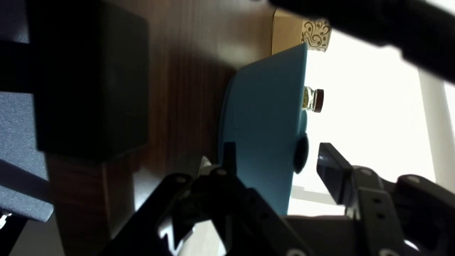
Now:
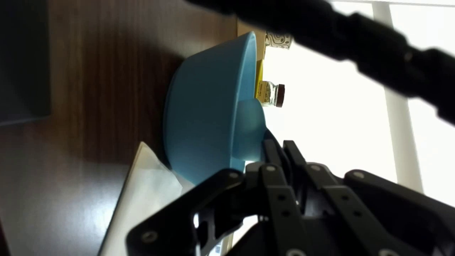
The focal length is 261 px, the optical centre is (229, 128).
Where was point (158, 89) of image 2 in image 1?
[216, 103]
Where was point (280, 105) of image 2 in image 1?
[318, 110]
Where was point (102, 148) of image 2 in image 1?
[177, 167]
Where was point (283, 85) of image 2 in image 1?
[322, 90]
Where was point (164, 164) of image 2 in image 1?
hidden
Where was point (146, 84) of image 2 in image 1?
[208, 100]
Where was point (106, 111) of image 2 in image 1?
[181, 131]
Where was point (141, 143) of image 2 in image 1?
[203, 157]
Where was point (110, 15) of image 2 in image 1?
[187, 38]
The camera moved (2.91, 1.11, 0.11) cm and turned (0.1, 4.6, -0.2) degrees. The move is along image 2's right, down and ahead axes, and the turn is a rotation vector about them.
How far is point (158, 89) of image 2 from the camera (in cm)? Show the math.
Same point in image 1: (216, 103)
Lens distortion: small
With the camera's turn undone = (216, 103) rotated by (-0.1, -4.6, 0.2) degrees = (195, 103)
Shift in x = 195 − 158 = 37 px
Pixels from centre = 195 − 229 = -34 px
Depth = (focal length × move right − pixels from centre × move ahead) ÷ shift = (261 × 2.91 − (-34) × 0.11) ÷ 37 = (759.51 − (-3.74)) ÷ 37 = 763.25 ÷ 37 = 20.6 cm
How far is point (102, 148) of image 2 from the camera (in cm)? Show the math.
Same point in image 1: (177, 167)
Lens distortion: small
With the camera's turn undone = (177, 167) rotated by (-0.1, -4.6, 0.2) degrees = (155, 168)
Shift in x = 155 − 102 = 53 px
Pixels from centre = 155 − 229 = -74 px
Depth = (focal length × move right − pixels from centre × move ahead) ÷ shift = (261 × 2.91 − (-74) × 0.11) ÷ 53 = (759.51 − (-8.14)) ÷ 53 = 767.65 ÷ 53 = 14.5 cm
